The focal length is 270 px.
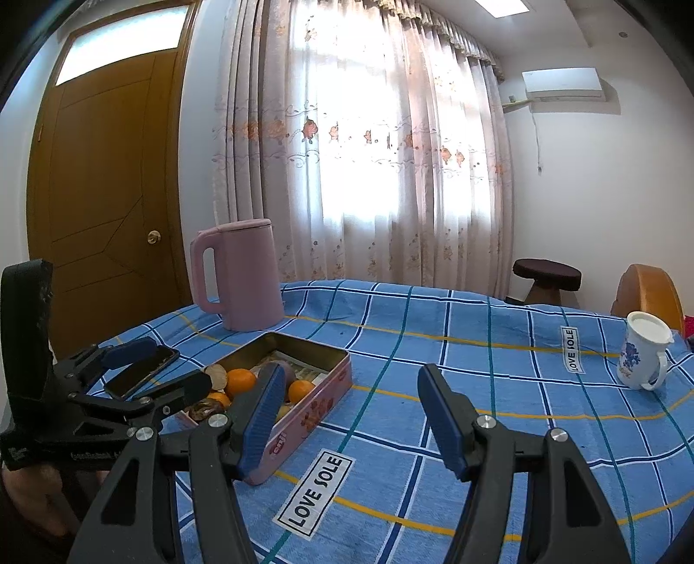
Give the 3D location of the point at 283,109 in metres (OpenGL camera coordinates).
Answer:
(-0.298, 0.846, -0.940)

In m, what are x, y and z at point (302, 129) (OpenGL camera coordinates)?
(-0.220, 0.782, -1.034)

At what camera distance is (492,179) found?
71.56 inches

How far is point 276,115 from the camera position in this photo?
93.7cm

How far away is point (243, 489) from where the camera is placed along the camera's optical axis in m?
0.18

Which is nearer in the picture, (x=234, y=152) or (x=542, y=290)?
(x=234, y=152)

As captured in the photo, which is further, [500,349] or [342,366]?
[500,349]

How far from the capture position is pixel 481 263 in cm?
196.6

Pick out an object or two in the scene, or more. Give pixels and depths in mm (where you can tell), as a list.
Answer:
- white floral mug [644, 354]
- tray [319, 404]: 270 mm

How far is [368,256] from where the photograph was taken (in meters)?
1.39

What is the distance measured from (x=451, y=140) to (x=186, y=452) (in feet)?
6.56

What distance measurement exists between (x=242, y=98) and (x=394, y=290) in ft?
3.37

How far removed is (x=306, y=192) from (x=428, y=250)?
83.4cm

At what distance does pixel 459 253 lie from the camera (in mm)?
1786

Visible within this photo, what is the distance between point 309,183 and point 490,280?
1.75m

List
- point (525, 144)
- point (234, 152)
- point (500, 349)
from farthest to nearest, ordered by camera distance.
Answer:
point (525, 144) > point (234, 152) > point (500, 349)

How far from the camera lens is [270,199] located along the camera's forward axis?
1.05 metres

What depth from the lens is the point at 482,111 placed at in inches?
63.35
